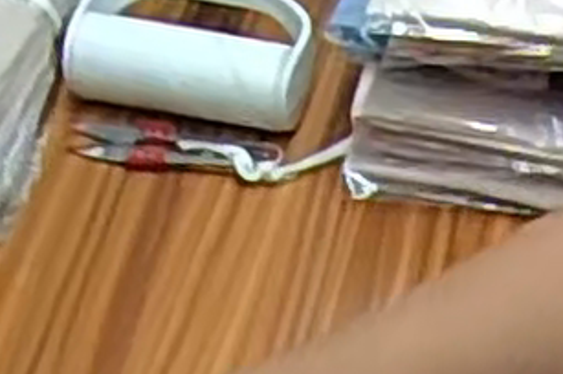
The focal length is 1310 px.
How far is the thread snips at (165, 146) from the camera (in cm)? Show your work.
Edges: (73, 134), (282, 157)
Physical size ≈ 10.1 cm
Apparent size = √((282 - 73)² + (157 - 134)²) = 210 px
Distance from the camera = focal length × physical size / apparent size = 1310 × 10.1 / 210 = 63.0 cm
